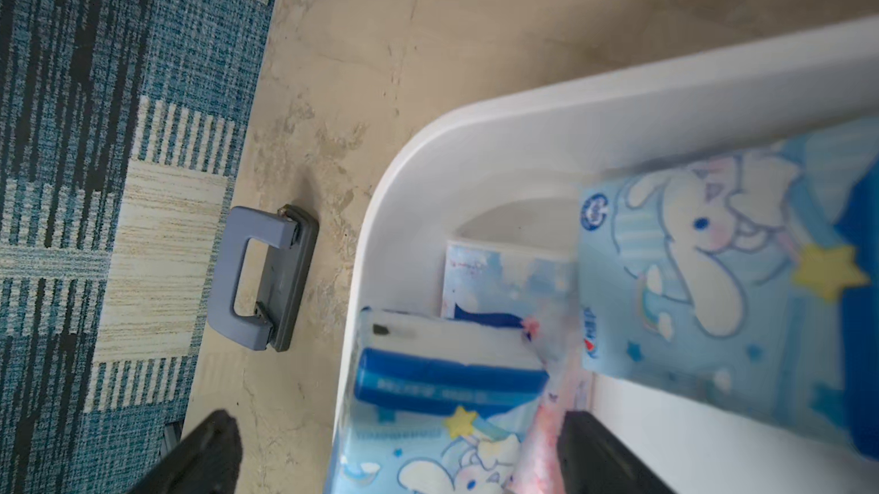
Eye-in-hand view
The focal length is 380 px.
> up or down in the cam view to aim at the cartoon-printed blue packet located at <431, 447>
down
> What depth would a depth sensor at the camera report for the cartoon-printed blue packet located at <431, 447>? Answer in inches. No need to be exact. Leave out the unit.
4
